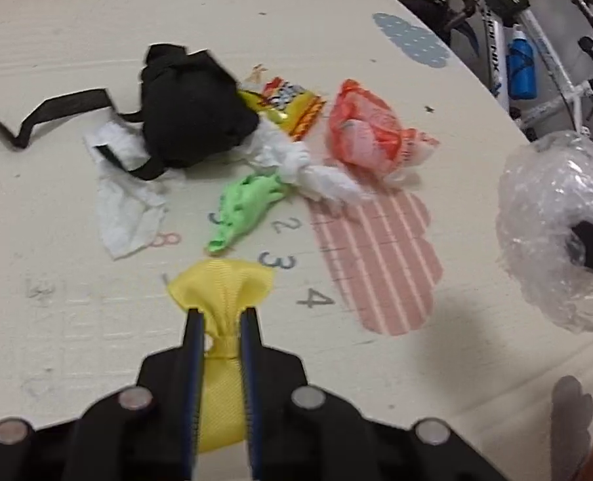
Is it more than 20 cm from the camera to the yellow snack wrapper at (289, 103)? yes
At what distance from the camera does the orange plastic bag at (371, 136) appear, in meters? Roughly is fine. about 0.31 m
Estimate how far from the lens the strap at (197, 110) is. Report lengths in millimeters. about 261 mm
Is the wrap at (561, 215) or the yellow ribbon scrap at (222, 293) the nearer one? the yellow ribbon scrap
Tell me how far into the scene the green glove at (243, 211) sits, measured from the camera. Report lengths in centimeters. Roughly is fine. about 27 cm
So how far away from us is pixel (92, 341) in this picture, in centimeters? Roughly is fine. about 21 cm
